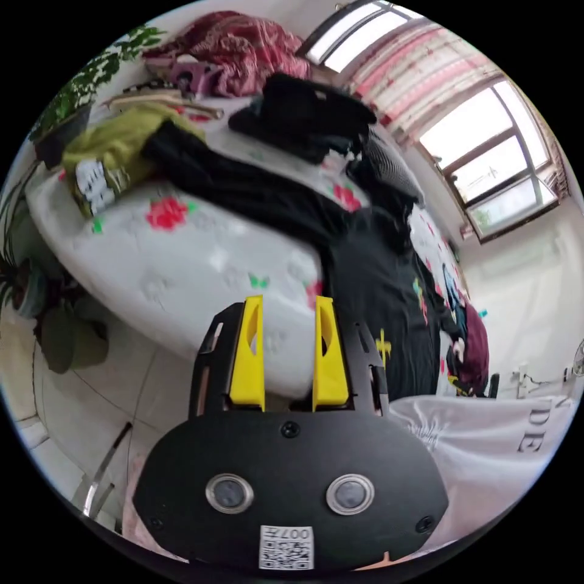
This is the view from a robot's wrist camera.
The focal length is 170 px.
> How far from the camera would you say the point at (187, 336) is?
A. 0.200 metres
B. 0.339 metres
A.
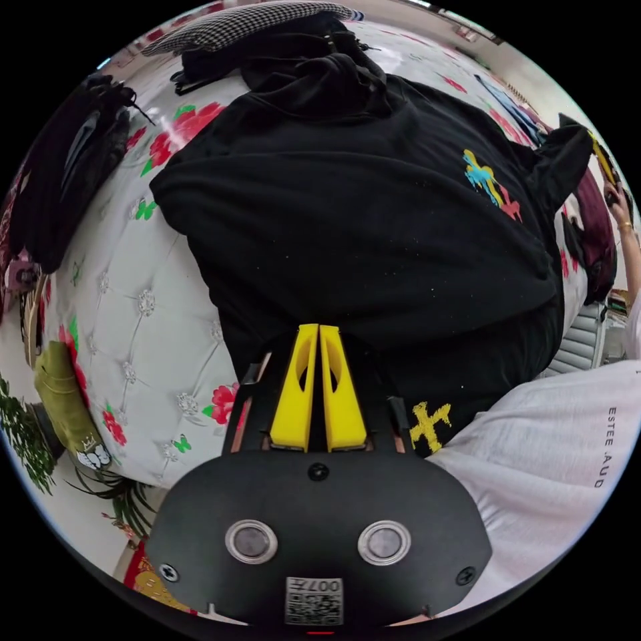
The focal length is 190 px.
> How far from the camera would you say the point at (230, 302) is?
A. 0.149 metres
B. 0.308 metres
A.
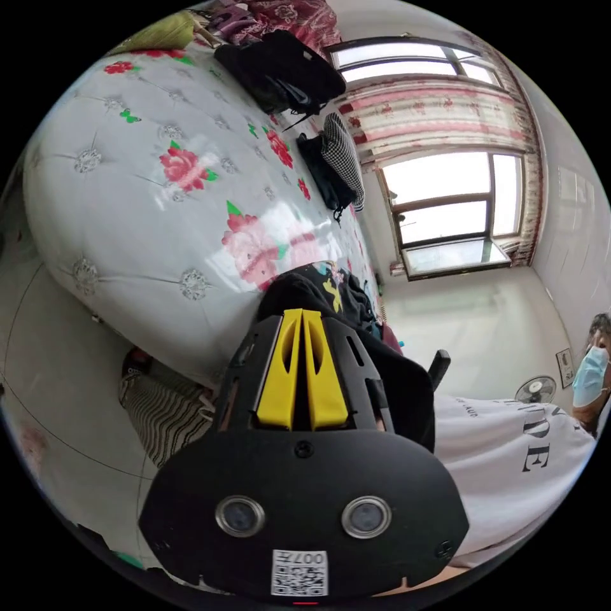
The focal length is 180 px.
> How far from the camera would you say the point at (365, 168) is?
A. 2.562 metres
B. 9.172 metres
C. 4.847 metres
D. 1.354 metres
D.
